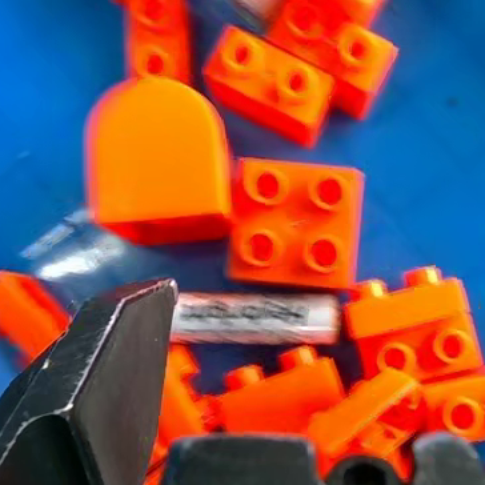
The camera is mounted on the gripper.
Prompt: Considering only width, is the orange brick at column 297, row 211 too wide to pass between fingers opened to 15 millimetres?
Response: yes

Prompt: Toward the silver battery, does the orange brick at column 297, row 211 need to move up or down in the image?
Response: down

